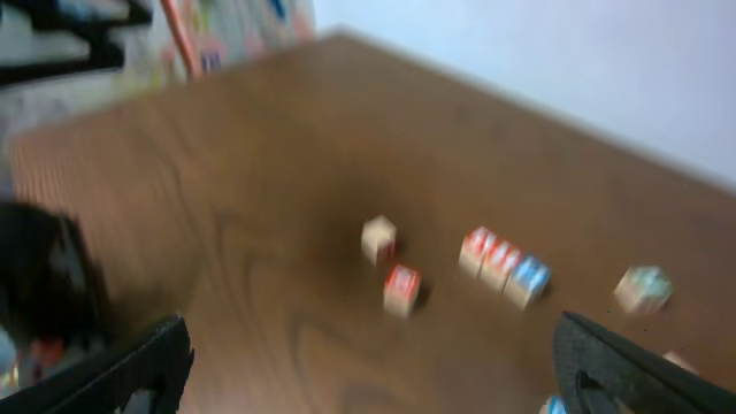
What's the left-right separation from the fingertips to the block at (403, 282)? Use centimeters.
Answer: 3.9cm right
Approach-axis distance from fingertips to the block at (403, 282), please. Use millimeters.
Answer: 251mm
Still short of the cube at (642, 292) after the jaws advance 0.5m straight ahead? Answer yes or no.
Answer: no
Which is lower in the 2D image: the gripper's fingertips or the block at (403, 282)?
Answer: the gripper's fingertips
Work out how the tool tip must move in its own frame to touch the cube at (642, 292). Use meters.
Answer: 0.276m right, 0.162m down and 0.231m forward
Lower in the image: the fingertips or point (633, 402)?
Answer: point (633, 402)
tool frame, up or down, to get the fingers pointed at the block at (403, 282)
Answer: down
